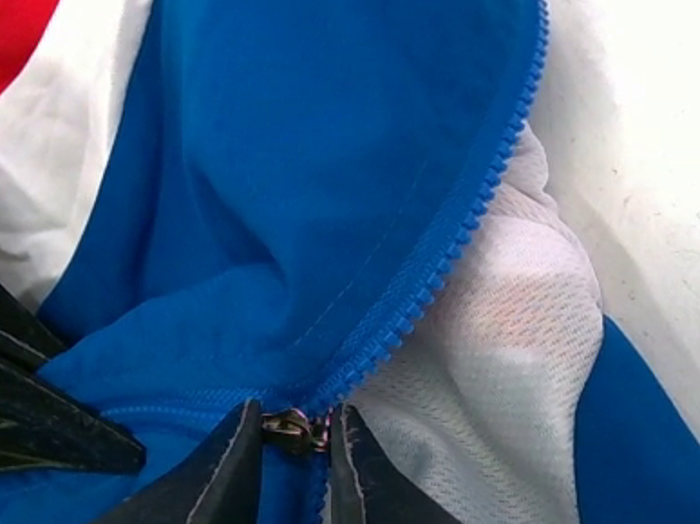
Query: Please report the distance between the lens and point (375, 425). Use metres.
Result: 0.16 m
Query: What distance separates point (539, 485) from point (223, 0) (metres)?
Result: 0.13 m
Query: What is the distance between point (595, 317) and point (606, 405), measured point to point (metres)?
Result: 0.02 m
Query: Tell me the distance from the camera to point (236, 291). Use metres.
Result: 0.16 m
Query: How far is point (375, 425) from point (236, 291) (metres)?
Result: 0.04 m
Query: How far away from the viewer does point (539, 485) sit (metres)?
Result: 0.14 m
Query: Measured from the camera, is point (223, 0) farther than point (595, 317)? Yes or no?
Result: yes
